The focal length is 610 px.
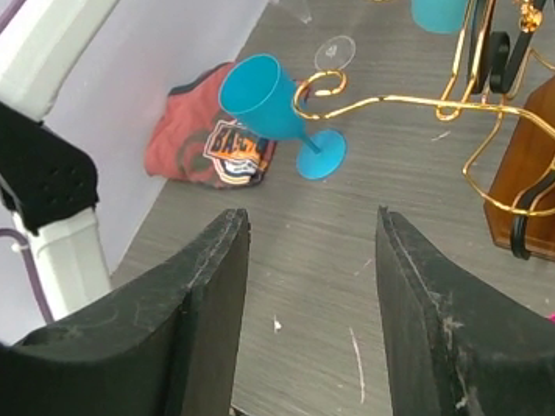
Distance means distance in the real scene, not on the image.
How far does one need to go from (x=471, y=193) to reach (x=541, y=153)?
8.5 cm

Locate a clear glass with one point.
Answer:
(331,53)

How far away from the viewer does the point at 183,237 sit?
0.884 m

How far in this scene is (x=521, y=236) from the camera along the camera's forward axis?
0.519 m

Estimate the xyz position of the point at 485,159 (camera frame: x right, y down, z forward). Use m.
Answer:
(0.231, -0.054, 0.665)

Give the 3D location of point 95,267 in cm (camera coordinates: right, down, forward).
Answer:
(-15.9, 5.1, 55.9)

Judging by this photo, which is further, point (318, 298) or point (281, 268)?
point (281, 268)

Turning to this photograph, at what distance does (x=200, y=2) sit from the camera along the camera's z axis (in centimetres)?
101.6

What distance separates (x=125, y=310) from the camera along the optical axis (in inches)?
3.51

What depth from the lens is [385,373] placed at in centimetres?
62.2

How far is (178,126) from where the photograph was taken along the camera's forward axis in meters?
0.945

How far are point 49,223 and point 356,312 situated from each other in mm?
330

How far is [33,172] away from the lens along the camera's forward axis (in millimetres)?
483

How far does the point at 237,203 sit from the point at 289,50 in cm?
26.8

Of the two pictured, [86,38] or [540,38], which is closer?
[86,38]

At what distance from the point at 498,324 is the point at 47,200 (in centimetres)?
46.8

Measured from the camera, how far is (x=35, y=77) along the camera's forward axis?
0.465m

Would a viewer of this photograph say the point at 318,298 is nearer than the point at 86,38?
No
